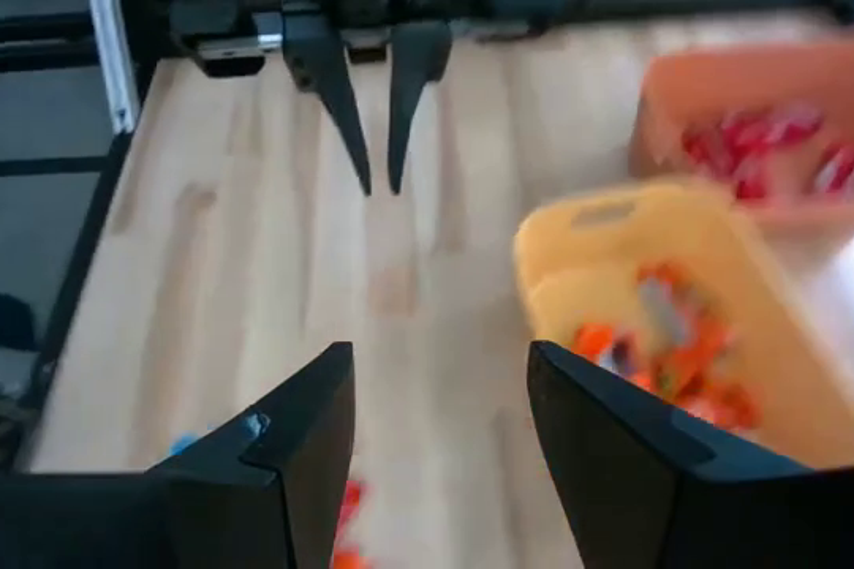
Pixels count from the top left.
Relative to the gripper, the orange bin at (590, 237) is on the right.
Moving straight along its axis, the tool tip reaches the level of the orange bin at (590, 237) after 259 mm.
